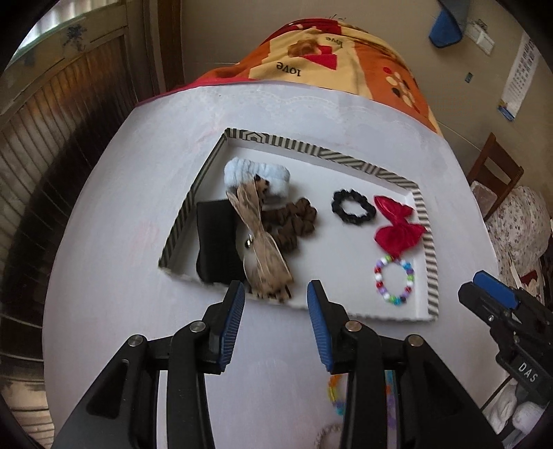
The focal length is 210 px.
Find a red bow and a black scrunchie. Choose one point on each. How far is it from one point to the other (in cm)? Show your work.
Red bow: pixel (402, 236), depth ≈ 25.7 cm
Black scrunchie: pixel (340, 195), depth ≈ 28.8 cm
Difference in the image plane ≈ 10.0 cm
Depth difference = 28.8 − 25.7 = 3.1 cm
Total distance = √(difference in the image plane² + depth difference²) = √(10.0² + 3.1²) = 10.5 cm
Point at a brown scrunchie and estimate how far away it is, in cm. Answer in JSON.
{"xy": [296, 219], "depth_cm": 24.5}
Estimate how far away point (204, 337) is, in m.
0.074
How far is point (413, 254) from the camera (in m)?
0.273
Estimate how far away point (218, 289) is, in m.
0.214
